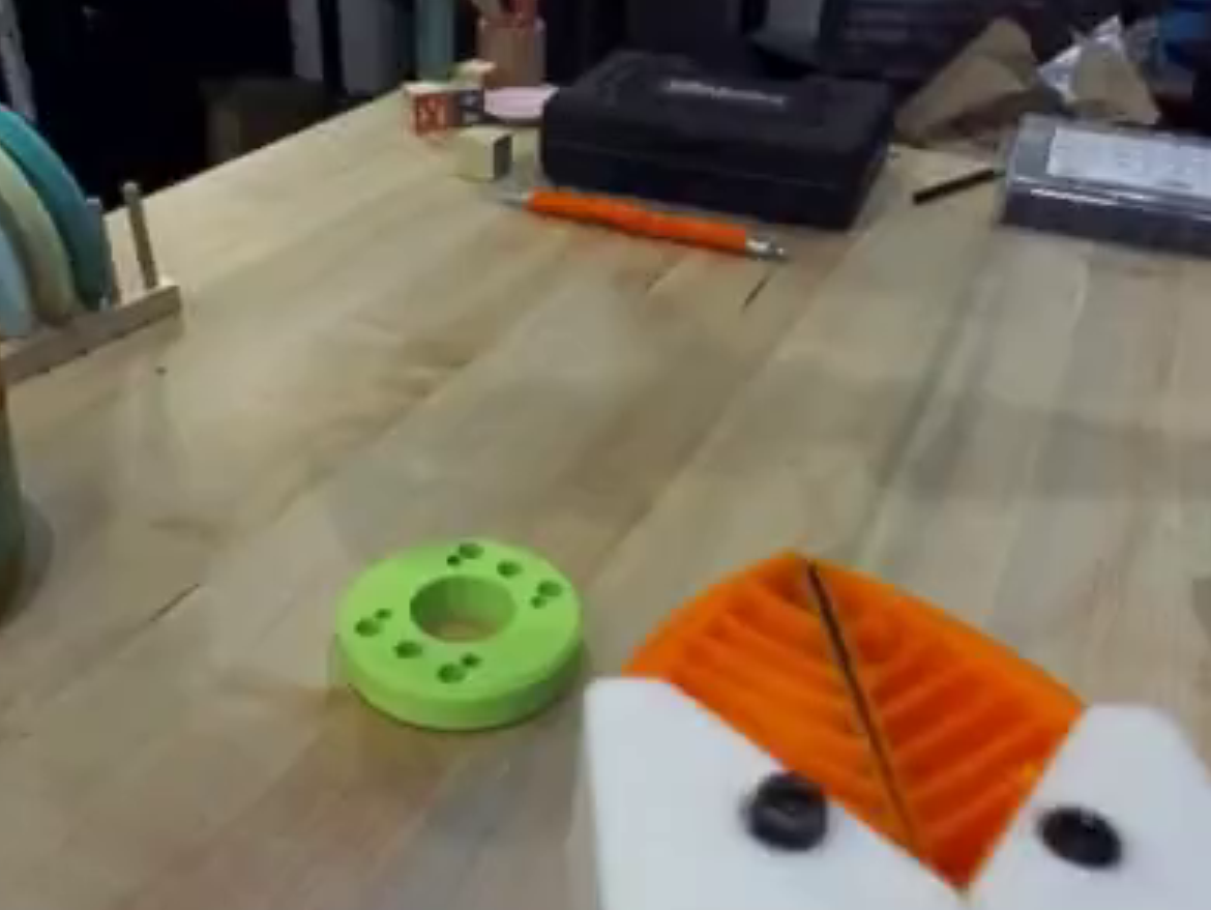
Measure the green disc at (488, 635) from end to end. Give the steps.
Physical span ≈ 8.6 cm
Edges: (336, 635), (579, 635)
Apparent span = 579 − 336 = 243 px
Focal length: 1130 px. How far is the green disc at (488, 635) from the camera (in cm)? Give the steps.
Depth = focal length × physical span ÷ apparent span = 1130 × 8.6 ÷ 243 = 40.0 cm
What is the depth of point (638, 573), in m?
0.464
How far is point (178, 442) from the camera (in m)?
0.541
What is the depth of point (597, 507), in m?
0.503
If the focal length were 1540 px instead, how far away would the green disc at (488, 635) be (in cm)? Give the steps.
Depth = focal length × physical span ÷ apparent span = 1540 × 8.6 ÷ 243 = 54.5 cm
